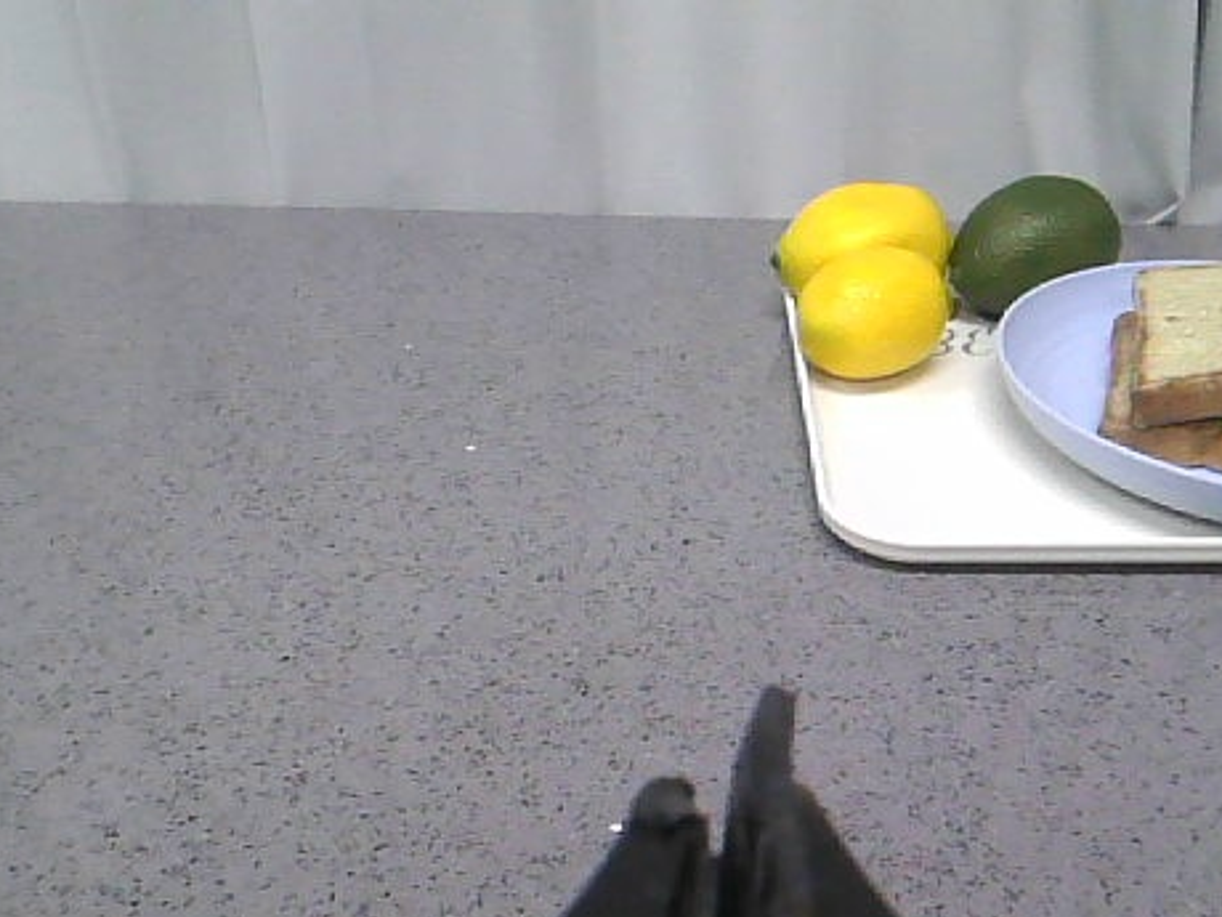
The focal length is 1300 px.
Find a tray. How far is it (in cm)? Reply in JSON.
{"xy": [931, 466], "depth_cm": 53.1}
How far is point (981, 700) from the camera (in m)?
0.412
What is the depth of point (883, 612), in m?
0.449
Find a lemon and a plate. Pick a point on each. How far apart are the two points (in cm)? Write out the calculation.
Lemon: pixel (877, 306), depth ≈ 56.0 cm
Plate: pixel (1053, 333), depth ≈ 60.7 cm
Difference across the image ≈ 8.7 cm
Depth difference = 60.7 - 56.0 = 4.7 cm
Total distance = sqrt(difference across the image^2 + depth difference^2) = sqrt(8.7^2 + 4.7^2) = 9.9 cm
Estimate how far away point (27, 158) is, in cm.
73.4
